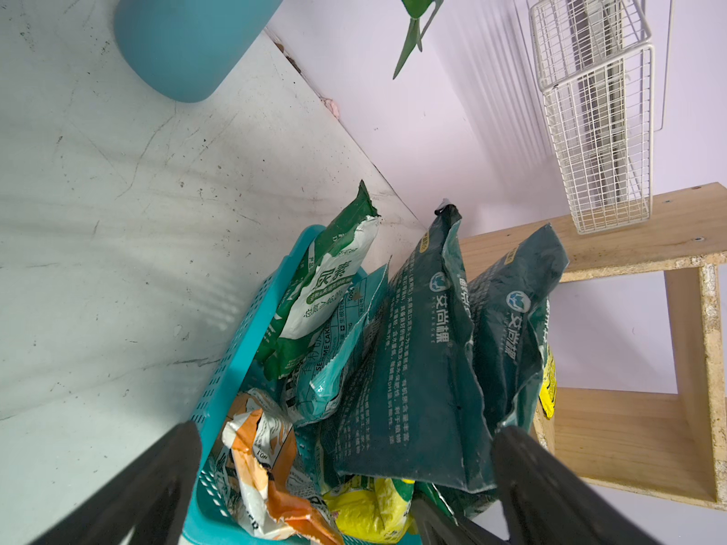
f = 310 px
Query: Is the green fertilizer bag at (332,260) rightward of where the gripper currently is?
Result: No.
Query: How far past the fingertips, in the pointing direction, is the green fertilizer bag at (332,260) (inches)? Number only.
Result: 5.9
